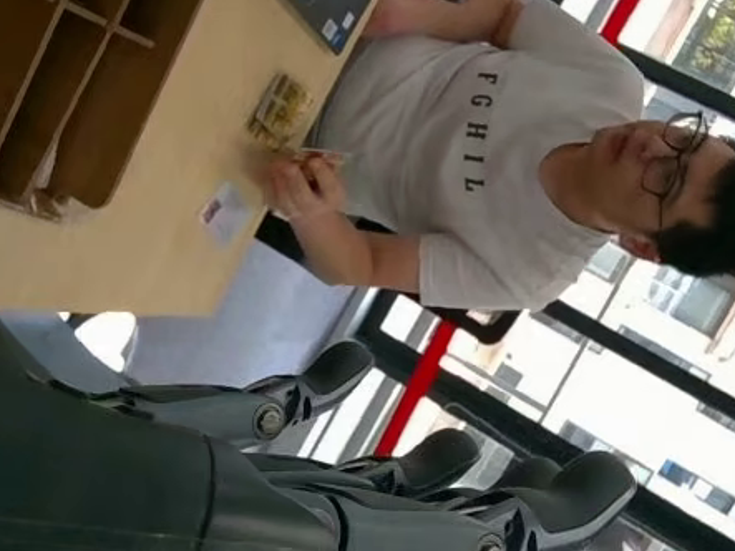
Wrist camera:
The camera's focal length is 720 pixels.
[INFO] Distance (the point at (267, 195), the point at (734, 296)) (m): 3.38
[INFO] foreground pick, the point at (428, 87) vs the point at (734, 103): point at (428, 87)
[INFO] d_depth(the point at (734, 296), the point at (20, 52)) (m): 3.18
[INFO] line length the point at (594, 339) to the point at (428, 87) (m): 3.01
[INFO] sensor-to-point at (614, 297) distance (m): 3.78
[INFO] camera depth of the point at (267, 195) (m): 0.86
